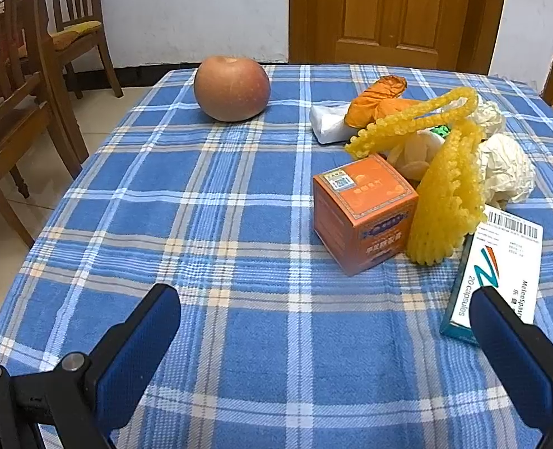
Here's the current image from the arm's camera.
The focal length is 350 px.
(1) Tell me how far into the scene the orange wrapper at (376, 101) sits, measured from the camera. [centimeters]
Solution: About 25 centimeters.
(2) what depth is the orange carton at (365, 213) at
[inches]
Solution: About 7 inches.
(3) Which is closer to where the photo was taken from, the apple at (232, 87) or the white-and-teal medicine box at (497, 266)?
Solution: The white-and-teal medicine box.
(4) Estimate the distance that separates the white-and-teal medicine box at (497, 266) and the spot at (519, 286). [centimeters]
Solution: About 2 centimeters.
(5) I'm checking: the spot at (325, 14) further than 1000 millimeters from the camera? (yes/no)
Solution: Yes.
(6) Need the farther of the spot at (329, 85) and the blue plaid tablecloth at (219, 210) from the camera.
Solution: The spot at (329, 85).
